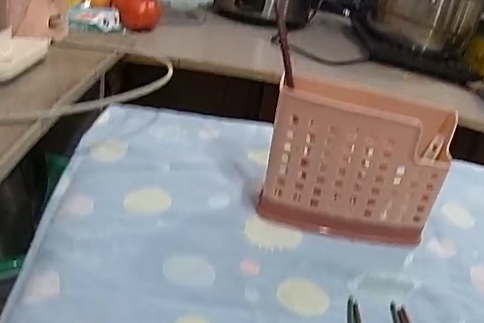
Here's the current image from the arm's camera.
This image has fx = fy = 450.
The vertical direction in the picture that takes the pink perforated holder at (x=359, y=163) to the blue dotted cloth at (x=154, y=293) is down.
To reach the pink perforated holder at (x=359, y=163), the blue dotted cloth at (x=154, y=293) would have to move horizontally in the image, toward the right.
